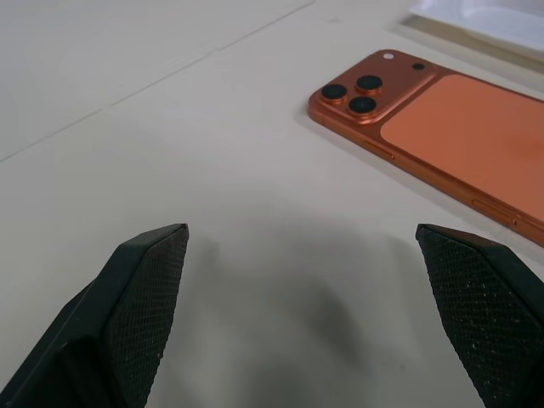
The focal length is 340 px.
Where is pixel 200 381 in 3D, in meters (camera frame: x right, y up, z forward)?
(-0.022, -0.053, 0.100)

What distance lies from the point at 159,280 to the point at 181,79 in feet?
0.58

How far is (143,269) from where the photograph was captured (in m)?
0.07

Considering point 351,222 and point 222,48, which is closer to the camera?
point 351,222

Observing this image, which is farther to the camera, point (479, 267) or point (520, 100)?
point (520, 100)

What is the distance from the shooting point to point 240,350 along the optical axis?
0.11m

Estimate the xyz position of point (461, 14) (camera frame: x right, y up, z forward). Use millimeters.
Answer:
(131, 133, 232)

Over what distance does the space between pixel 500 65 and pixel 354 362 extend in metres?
0.19

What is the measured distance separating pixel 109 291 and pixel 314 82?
0.581 ft

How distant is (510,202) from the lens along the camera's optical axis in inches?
5.06

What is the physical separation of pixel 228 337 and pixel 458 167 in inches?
4.58

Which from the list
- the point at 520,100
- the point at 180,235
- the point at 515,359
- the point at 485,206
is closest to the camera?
the point at 515,359

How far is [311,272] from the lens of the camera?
0.397ft

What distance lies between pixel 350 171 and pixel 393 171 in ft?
0.07

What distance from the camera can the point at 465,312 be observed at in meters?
0.08

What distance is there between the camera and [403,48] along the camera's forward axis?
0.22 m

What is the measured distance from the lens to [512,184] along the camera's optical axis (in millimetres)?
133

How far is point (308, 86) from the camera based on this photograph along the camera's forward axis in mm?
201

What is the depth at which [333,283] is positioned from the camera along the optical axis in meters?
0.12

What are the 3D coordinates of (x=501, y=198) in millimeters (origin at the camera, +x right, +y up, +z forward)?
(89, 3, 130)

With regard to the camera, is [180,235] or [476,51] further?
[476,51]

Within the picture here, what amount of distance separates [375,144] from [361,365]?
0.10m

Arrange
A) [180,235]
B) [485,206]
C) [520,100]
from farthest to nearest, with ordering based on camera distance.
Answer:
[520,100], [485,206], [180,235]
